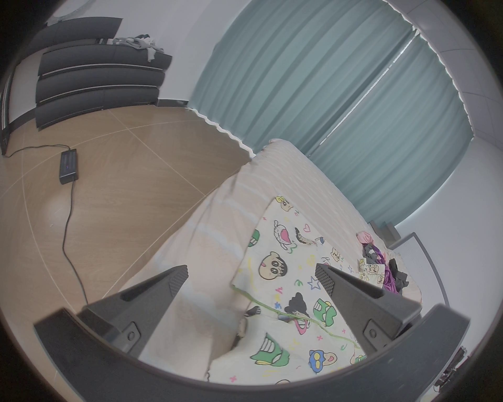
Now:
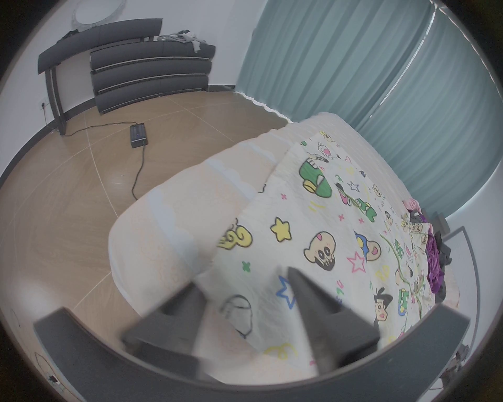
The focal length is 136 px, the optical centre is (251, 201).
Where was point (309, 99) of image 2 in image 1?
[263, 122]
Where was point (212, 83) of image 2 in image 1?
[163, 97]
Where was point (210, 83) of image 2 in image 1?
[160, 97]
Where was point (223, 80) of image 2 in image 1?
[175, 94]
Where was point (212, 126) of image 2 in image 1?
[155, 153]
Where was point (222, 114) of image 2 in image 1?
[169, 135]
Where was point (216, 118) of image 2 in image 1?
[160, 141]
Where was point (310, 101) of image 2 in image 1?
[264, 124]
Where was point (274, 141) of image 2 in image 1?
[212, 255]
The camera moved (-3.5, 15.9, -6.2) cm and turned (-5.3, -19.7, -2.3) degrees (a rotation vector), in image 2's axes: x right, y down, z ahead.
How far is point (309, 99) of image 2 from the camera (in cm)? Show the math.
Match in image 1: (263, 122)
Lens distortion: too large to triangulate
Depth by eye ≈ 122.9 cm
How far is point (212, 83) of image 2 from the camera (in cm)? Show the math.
Match in image 1: (163, 97)
Lens distortion: too large to triangulate
Depth by eye ≈ 129.2 cm
